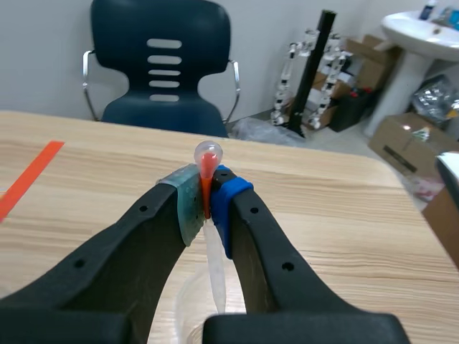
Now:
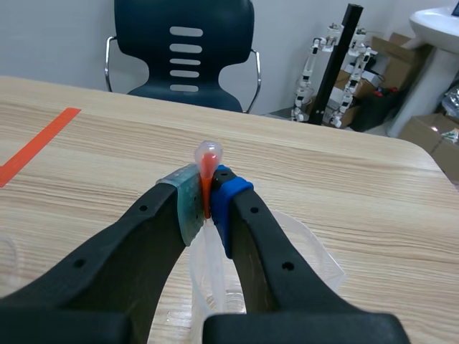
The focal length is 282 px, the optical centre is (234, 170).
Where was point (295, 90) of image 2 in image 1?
[274, 94]
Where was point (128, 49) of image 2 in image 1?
[107, 61]
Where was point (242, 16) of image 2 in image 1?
[219, 28]
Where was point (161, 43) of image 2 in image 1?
[139, 55]
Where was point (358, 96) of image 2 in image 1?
[335, 97]
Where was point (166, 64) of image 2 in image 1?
[144, 75]
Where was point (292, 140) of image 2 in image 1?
[267, 164]
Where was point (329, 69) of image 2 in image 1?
[306, 73]
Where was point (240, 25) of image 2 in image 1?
[217, 36]
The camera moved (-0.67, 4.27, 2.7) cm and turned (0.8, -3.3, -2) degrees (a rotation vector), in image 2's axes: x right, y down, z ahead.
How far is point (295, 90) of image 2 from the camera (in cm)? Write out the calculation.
Same point in image 1: (274, 94)
Lens distortion: small
With the camera's turn undone = (274, 94) rotated by (-0.8, 3.3, 2) degrees = (293, 99)
Shift in y = 99 − 90 = 9 px, too small to triangulate
Depth by eye ≈ 170.3 cm
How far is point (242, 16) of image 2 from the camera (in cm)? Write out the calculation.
Same point in image 1: (219, 28)
Lens distortion: small
With the camera's turn undone = (219, 28) rotated by (-0.8, 3.3, 2) degrees = (240, 33)
Shift in y = 33 − 16 = 17 px
Pixels from centre = 33 − 170 = -137 px
Depth = (focal length × move down − pixels from centre × move ahead) / shift = (282 × 4.27 − (-137) × 2.7) / 17 = (1204.14 − (-369.9)) / 17 = 1574.04 / 17 = 92.6 cm
